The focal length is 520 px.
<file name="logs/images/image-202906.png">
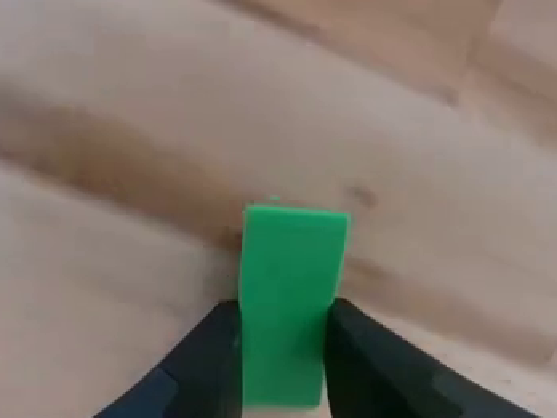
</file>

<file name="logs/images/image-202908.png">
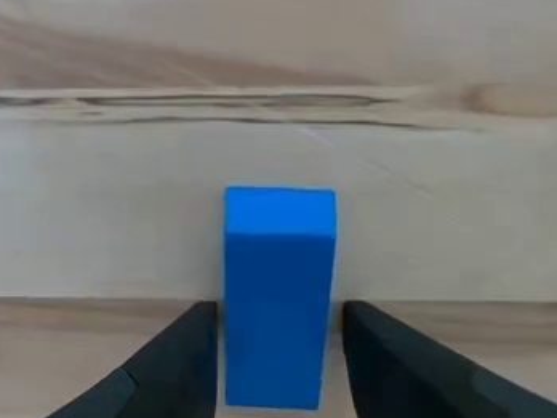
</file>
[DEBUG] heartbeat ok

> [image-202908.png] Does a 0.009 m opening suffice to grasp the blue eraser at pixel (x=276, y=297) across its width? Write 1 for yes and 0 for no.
0
